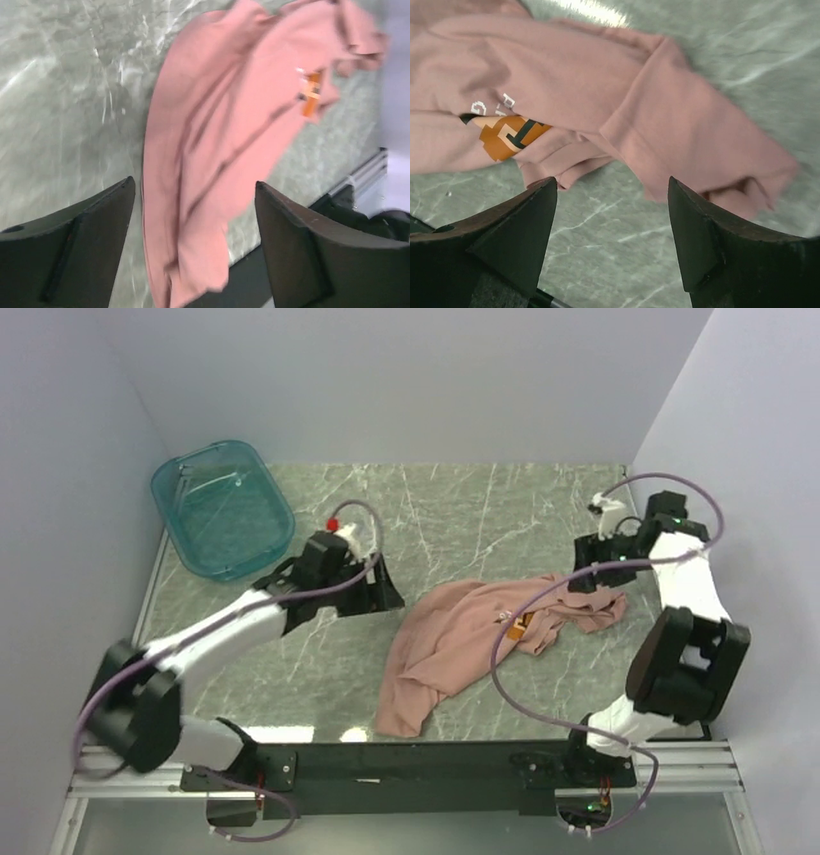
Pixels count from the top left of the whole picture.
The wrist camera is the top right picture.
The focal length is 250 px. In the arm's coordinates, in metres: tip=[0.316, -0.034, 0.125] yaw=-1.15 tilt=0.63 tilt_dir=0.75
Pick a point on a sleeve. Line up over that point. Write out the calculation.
Sleeve: pixel (698, 147)
Going straight down, the gripper lands at: (632, 152)
Gap right in the picture ≈ 0.054 m
Gap up in the picture ≈ 0.001 m
Picture right, in the arm's axes = (cos(yaw), sin(yaw)) = (cos(-1.15), sin(-1.15)) = (0.408, -0.913)
Picture up, in the arm's axes = (-sin(yaw), cos(yaw)) = (0.913, 0.408)
Move = gap right * picture right + gap up * picture up = 0.054 * (0.408, -0.913) + 0.001 * (0.913, 0.408) = (0.023, -0.049) m
Goal = tip + move = (0.316, -0.034) + (0.023, -0.049) = (0.339, -0.083) m
Distance to move = sqrt(0.023^2 + (-0.049)^2) = 0.054 m
Lined up before moving (within 0.02 m)? 0.054 >= 0.02, so no
